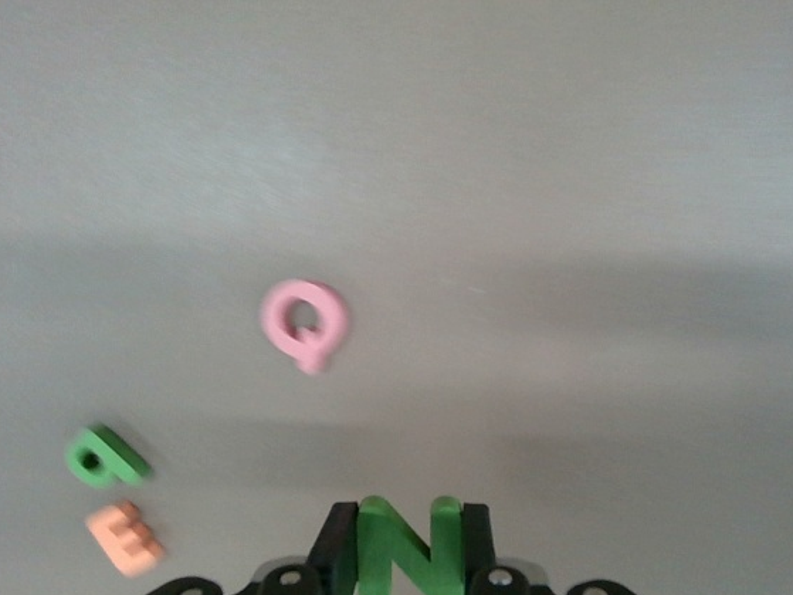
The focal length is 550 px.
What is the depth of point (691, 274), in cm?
22.6
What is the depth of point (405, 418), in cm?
24.7
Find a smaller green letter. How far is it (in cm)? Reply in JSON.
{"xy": [104, 455], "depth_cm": 25.1}
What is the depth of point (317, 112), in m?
0.221
